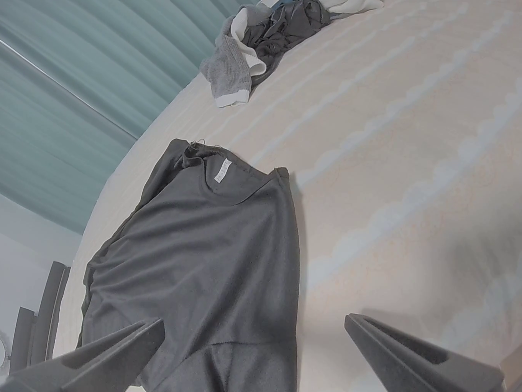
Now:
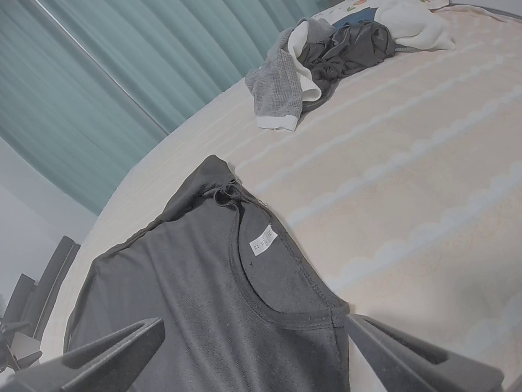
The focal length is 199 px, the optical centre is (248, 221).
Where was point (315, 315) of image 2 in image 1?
[275, 218]
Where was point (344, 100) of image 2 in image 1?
[286, 68]
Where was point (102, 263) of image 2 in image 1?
[96, 264]
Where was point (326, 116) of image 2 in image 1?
[272, 84]
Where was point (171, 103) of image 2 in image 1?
[136, 108]
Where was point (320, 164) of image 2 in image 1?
[269, 119]
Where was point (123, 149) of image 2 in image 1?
[96, 163]
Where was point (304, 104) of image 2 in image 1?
[252, 78]
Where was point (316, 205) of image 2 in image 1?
[268, 147]
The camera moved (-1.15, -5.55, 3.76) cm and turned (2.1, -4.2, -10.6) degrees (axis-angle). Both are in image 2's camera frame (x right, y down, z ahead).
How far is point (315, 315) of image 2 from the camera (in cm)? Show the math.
In image 1: (275, 218)
Lens distortion: too large to triangulate
Depth by eye ≈ 12.3 cm
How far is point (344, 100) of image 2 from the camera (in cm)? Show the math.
In image 1: (286, 68)
Lens distortion: too large to triangulate
Depth by eye ≈ 26.7 cm
